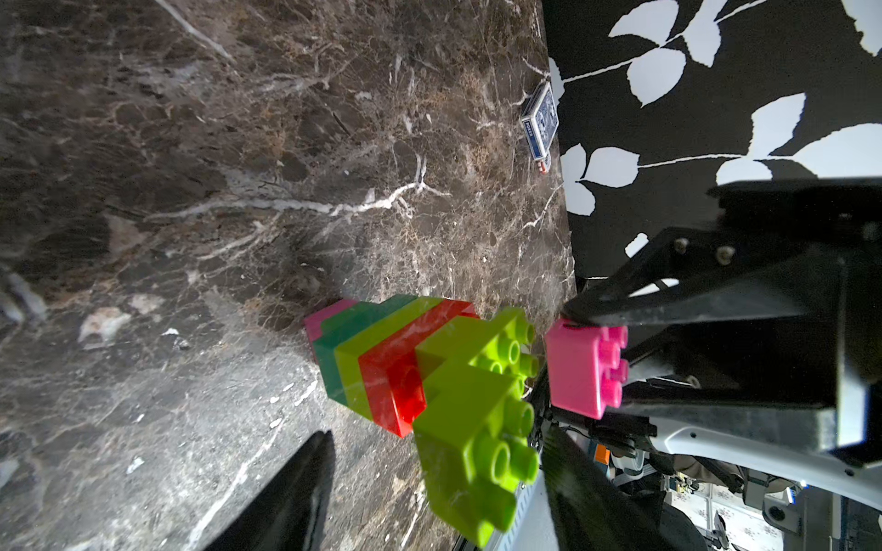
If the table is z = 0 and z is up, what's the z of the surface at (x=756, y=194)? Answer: It's 208 mm up.
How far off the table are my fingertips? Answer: The drop is 127 mm.
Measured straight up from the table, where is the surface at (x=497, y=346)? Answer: It's 127 mm up.
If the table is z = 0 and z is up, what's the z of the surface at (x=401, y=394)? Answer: Its height is 97 mm.
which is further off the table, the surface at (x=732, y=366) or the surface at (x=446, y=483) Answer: It's the surface at (x=732, y=366).
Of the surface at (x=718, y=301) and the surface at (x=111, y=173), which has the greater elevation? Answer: The surface at (x=718, y=301) is higher.
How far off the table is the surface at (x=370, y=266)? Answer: It's 0 mm up.
